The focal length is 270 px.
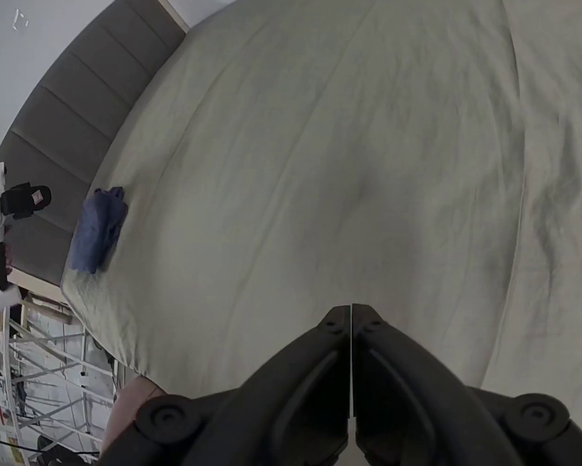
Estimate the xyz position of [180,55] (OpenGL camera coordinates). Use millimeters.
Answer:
(-419, 587, -744)

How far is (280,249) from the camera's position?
9.61 inches

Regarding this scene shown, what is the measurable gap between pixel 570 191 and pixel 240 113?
40.2cm

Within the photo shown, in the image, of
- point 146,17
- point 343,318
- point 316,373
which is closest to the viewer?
point 316,373

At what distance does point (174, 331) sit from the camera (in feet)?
0.941

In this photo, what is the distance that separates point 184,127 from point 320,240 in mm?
366

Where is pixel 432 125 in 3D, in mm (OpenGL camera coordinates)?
(126, 97, -202)

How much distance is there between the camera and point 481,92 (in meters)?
0.183

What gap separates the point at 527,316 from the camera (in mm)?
125

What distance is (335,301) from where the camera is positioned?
0.666 feet

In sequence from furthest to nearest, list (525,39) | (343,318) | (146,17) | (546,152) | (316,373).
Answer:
(146,17) > (525,39) > (546,152) > (343,318) > (316,373)

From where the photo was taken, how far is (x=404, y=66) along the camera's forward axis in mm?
241

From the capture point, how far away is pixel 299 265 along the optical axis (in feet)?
0.751

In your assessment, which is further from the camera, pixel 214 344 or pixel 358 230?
pixel 214 344

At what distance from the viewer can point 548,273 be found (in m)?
0.123

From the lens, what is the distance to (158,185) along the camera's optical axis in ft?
1.354

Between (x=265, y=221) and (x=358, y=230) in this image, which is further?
(x=265, y=221)

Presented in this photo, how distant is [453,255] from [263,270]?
0.537 ft

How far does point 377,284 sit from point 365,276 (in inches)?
0.47

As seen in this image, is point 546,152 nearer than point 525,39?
Yes

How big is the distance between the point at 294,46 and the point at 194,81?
0.280 metres

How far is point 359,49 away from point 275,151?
0.601 ft

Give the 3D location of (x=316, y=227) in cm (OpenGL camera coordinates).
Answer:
(2.2, 0.4, -23.2)
